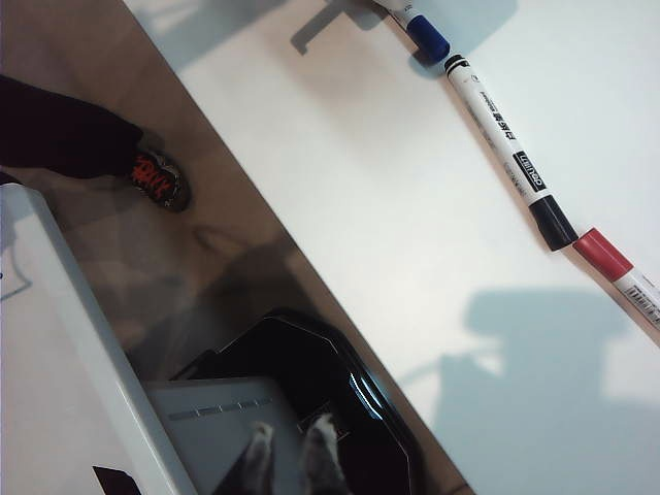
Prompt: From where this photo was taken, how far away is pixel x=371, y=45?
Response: Approximately 35.1 cm

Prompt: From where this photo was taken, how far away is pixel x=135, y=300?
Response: Approximately 134.7 cm

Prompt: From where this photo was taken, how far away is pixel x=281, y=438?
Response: Approximately 83.0 cm

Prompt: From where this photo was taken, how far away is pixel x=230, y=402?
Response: Approximately 74.9 cm

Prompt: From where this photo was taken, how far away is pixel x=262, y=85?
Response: Approximately 37.3 cm

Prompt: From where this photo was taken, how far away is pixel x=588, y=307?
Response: Approximately 28.4 cm

